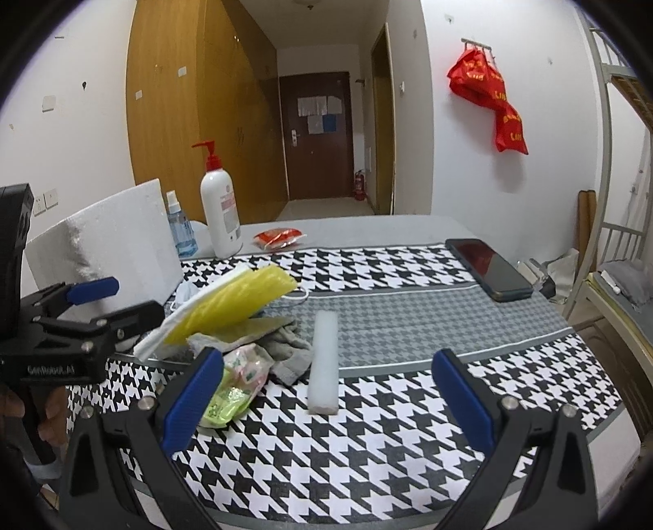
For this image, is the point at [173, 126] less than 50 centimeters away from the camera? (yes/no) No.
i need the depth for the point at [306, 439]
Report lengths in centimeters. Roughly 14.3 centimeters.
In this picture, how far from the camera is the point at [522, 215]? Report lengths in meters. Roughly 1.200 meters.
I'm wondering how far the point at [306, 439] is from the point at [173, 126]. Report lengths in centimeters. Roughly 163.5 centimeters.
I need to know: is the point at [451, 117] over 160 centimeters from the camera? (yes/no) No.
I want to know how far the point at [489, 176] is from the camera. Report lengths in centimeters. Roughly 110.6 centimeters.
